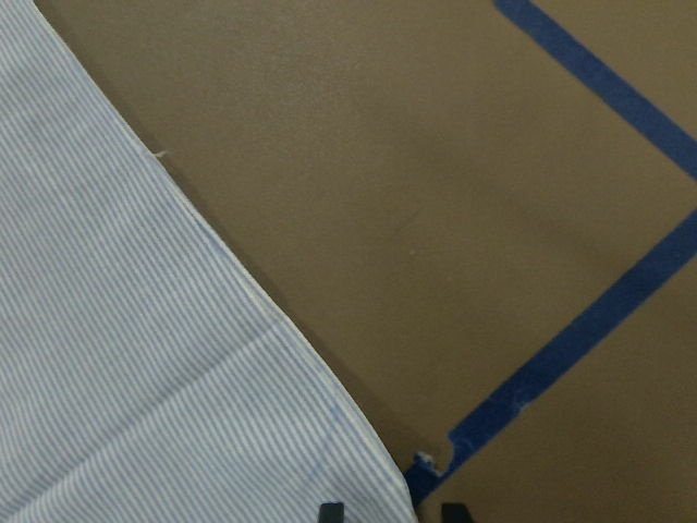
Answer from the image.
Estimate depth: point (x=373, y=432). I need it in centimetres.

about 16.5 cm

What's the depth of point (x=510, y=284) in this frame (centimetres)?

about 16.6 cm

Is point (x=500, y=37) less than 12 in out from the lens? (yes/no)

yes

